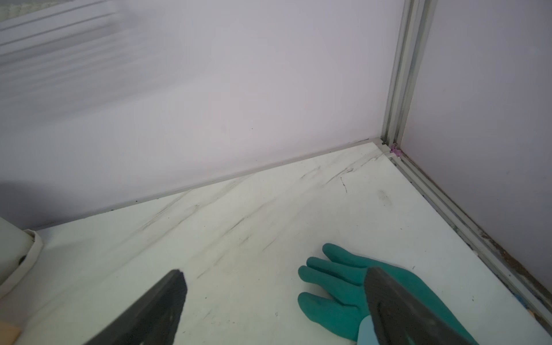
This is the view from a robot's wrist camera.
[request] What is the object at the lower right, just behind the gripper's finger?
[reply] A rubber-looking glove
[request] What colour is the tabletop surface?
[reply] White with grey streaks
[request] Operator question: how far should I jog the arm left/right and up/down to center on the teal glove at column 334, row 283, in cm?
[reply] 7.2 centimeters to the right and 12.8 centimeters down, then it's aligned.
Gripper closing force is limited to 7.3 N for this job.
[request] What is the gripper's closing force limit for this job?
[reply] The closing force limit is 7.3 N.
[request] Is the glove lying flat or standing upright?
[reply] The glove is lying flat on the surface.
